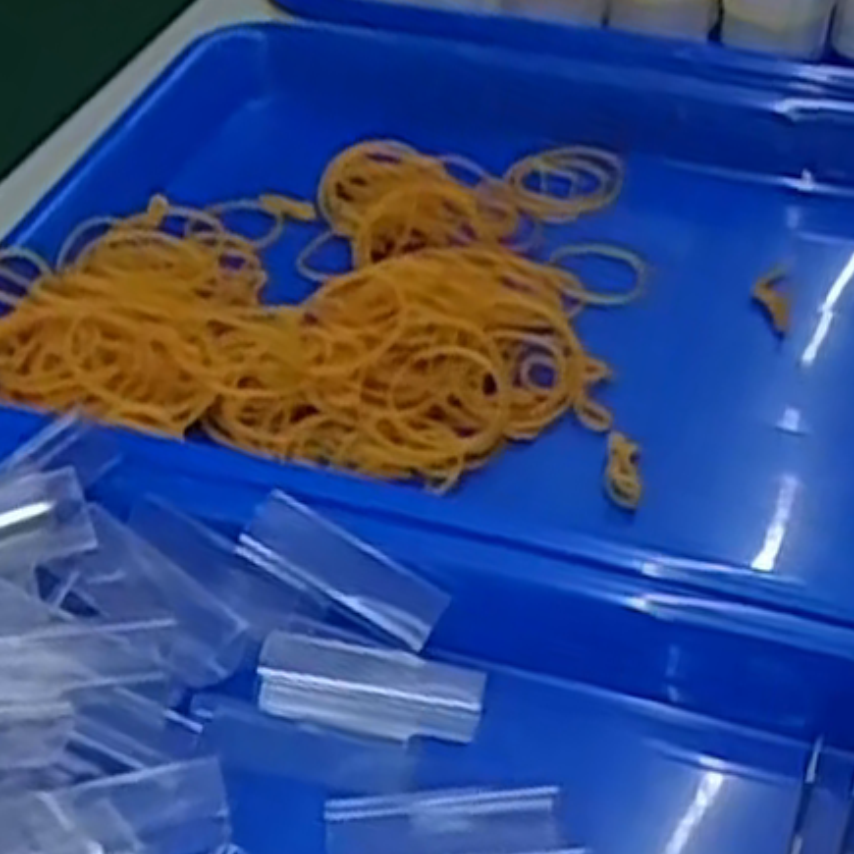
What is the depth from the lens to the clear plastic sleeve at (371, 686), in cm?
36.9
